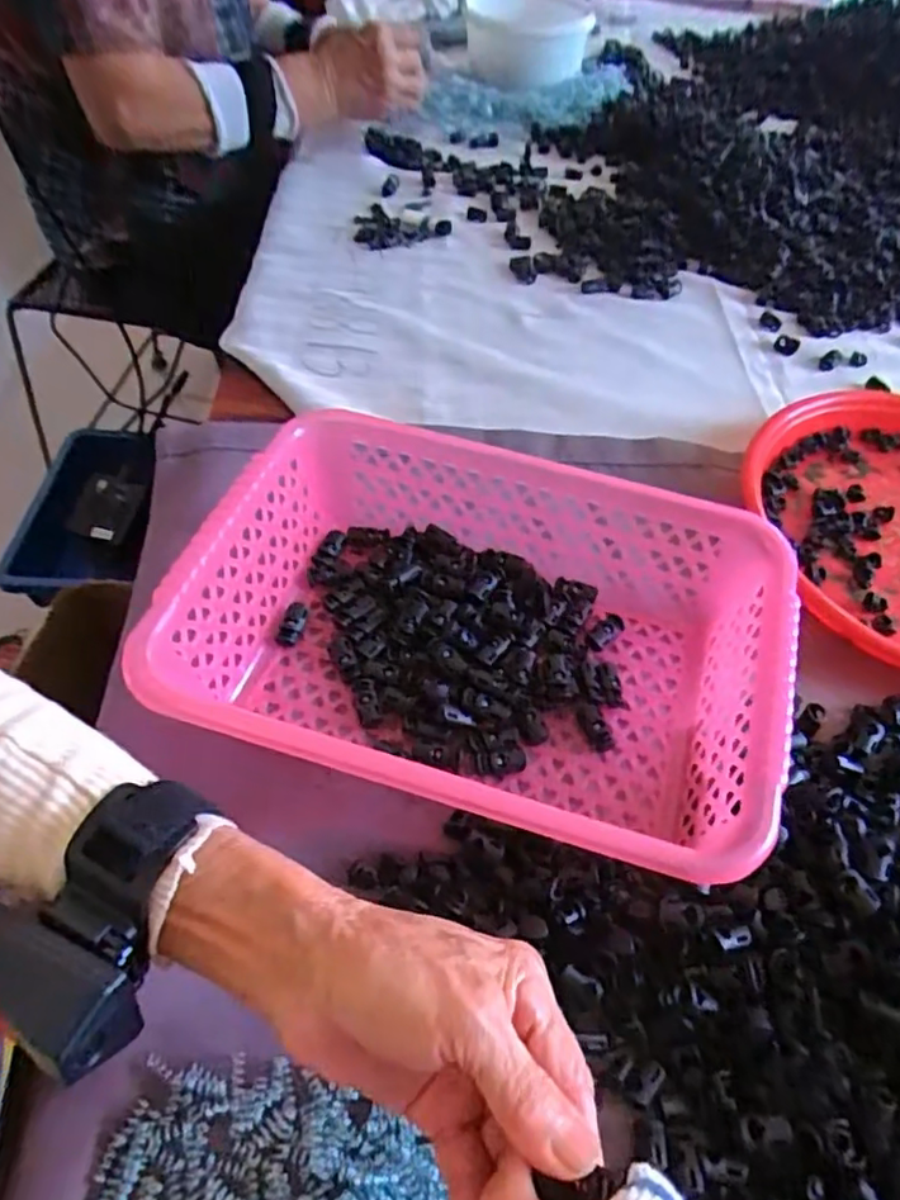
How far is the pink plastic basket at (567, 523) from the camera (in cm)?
40.2
